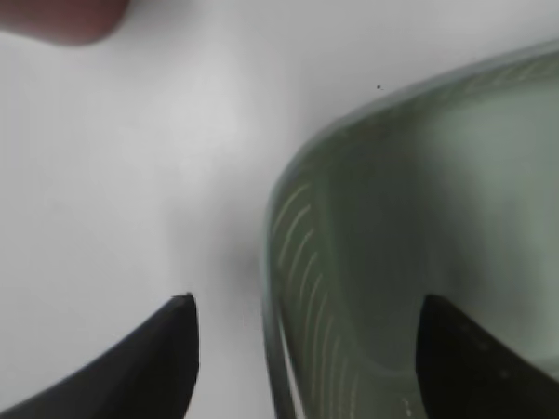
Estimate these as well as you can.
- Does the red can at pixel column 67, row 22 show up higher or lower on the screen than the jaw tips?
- higher
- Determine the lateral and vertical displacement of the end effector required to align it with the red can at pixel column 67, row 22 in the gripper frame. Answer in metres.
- 0.073 m left and 0.075 m up
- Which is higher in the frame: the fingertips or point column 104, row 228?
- point column 104, row 228
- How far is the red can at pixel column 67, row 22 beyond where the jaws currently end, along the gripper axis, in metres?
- 0.051 m
